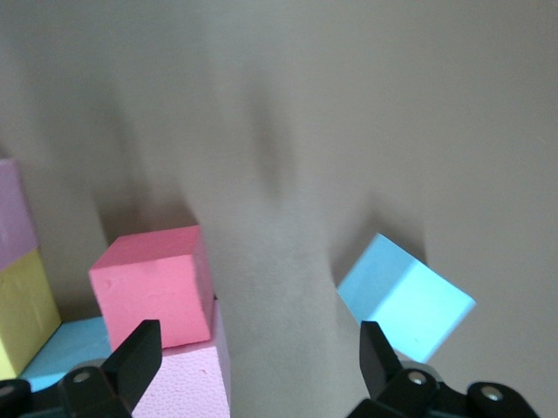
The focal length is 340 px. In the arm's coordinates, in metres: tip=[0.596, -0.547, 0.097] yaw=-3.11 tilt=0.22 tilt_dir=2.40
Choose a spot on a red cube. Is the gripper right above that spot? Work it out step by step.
Red cube: pixel (153, 283)
Going straight down, the gripper lands at: (246, 261)
Offset right in the image: about -0.058 m
Offset up in the image: about 0.014 m, ignoring height (the point only appears below the landing spot because of the viewpoint)
Image right, in the arm's axes = (cos(yaw), sin(yaw)) = (cos(-3.11), sin(-3.11)) = (-1.000, -0.032)
Image up, in the arm's axes = (-sin(yaw), cos(yaw)) = (0.032, -1.000)
Move = offset right * image right + offset up * image up = -0.058 * (-1.000, -0.032) + 0.014 * (0.032, -1.000) = (0.058, -0.012) m
New position = tip + move = (0.596, -0.547) + (0.058, -0.012) = (0.654, -0.559) m
Distance to move = sqrt(0.058^2 + (-0.012)^2) = 0.059 m
Lined up (within 0.02 m)? 0.059 >= 0.02, so no
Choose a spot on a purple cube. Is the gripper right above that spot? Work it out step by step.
Purple cube: pixel (13, 209)
Going straight down, the gripper lands at: (246, 261)
Offset right in the image: about -0.147 m
Offset up in the image: about 0.054 m
Image right, in the arm's axes = (cos(yaw), sin(yaw)) = (cos(-3.11), sin(-3.11)) = (-1.000, -0.032)
Image up, in the arm's axes = (-sin(yaw), cos(yaw)) = (0.032, -1.000)
Move = offset right * image right + offset up * image up = -0.147 * (-1.000, -0.032) + 0.054 * (0.032, -1.000) = (0.149, -0.049) m
New position = tip + move = (0.596, -0.547) + (0.149, -0.049) = (0.745, -0.596) m
Distance to move = sqrt(0.149^2 + (-0.049)^2) = 0.157 m
Lined up (within 0.02 m)? 0.157 >= 0.02, so no
